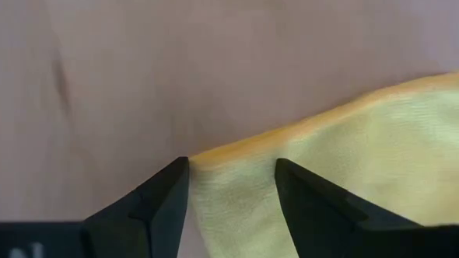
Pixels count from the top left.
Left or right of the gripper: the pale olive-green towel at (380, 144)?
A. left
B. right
B
